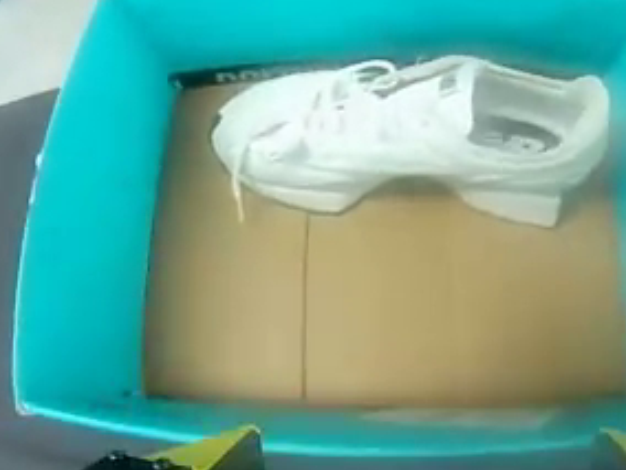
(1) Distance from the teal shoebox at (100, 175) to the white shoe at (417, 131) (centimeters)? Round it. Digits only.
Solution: 23
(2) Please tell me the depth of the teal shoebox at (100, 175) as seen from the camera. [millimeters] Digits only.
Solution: 317
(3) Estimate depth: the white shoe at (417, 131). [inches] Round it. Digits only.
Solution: 11
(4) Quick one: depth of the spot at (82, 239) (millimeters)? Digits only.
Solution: 297
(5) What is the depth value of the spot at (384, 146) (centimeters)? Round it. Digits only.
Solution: 29
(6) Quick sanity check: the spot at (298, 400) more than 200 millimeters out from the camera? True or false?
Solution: True
